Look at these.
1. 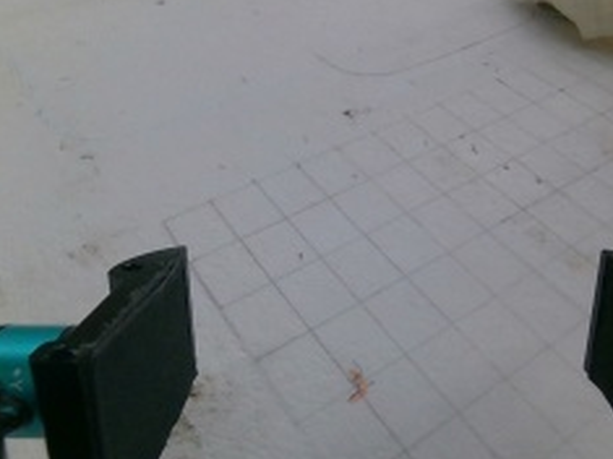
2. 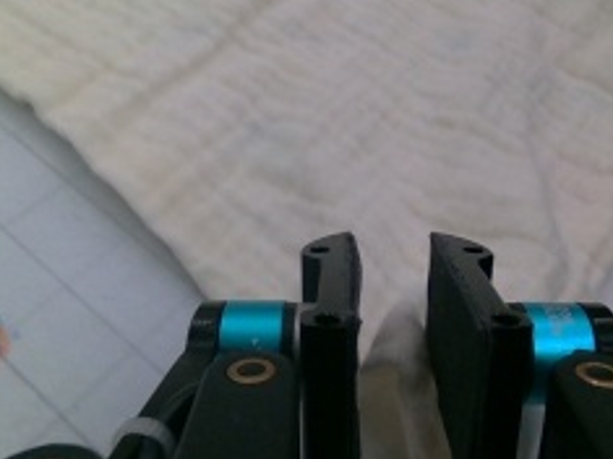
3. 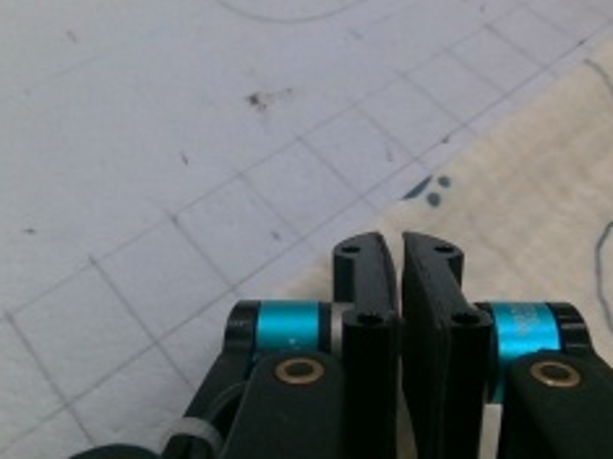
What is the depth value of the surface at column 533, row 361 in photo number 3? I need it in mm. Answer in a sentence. The estimated depth of the surface at column 533, row 361 in photo number 3 from the camera is 69 millimetres.
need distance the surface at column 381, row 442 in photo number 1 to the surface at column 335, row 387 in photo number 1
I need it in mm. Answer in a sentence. The Euclidean distance from the surface at column 381, row 442 in photo number 1 to the surface at column 335, row 387 in photo number 1 measures 21 millimetres.
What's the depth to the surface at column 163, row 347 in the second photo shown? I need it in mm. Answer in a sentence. The distance between the camera and the surface at column 163, row 347 in the second photo shown comes out to 130 millimetres.
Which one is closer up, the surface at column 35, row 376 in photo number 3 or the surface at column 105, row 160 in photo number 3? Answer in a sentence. Of the surface at column 35, row 376 in photo number 3 and the surface at column 105, row 160 in photo number 3, the shallower in depth is the surface at column 35, row 376 in photo number 3.
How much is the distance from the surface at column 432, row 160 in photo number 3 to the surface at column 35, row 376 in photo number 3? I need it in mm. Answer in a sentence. The distance from the surface at column 432, row 160 in photo number 3 to the surface at column 35, row 376 in photo number 3 is 106 millimetres.
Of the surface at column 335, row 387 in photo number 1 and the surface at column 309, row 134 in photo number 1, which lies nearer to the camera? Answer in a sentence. Depth-wise, of the surface at column 335, row 387 in photo number 1 and the surface at column 309, row 134 in photo number 1, the nearer is the surface at column 335, row 387 in photo number 1.
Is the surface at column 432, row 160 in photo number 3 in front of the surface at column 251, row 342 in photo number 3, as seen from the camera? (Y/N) N
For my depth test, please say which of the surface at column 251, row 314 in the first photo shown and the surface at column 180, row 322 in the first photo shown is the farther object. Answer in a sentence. Comparing the surface at column 251, row 314 in the first photo shown with the surface at column 180, row 322 in the first photo shown, the object at greater depth is the surface at column 251, row 314 in the first photo shown.
